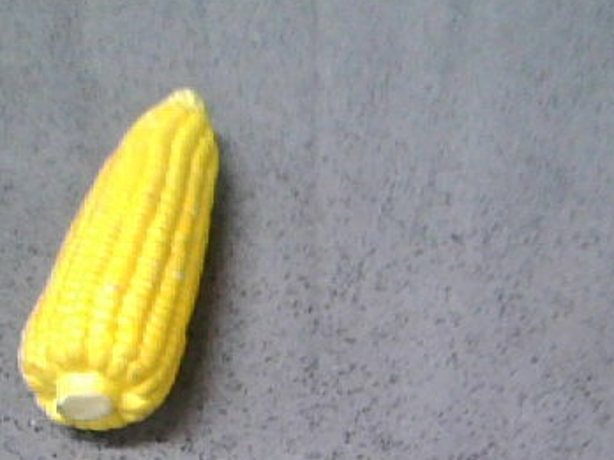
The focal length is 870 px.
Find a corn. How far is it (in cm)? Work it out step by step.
Pixel: (103, 335)
Edge pixels: (70, 231), (197, 289)
Size in the image = √((197 - 70)² + (289 - 231)²) = 140 px
Real size ≈ 4.7 cm
Distance = focal length · real size / size in the image = 870 · 4.7 / 140 = 29.2 cm
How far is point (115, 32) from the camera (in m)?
0.481
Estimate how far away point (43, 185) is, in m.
0.385
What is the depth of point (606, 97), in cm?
45.8
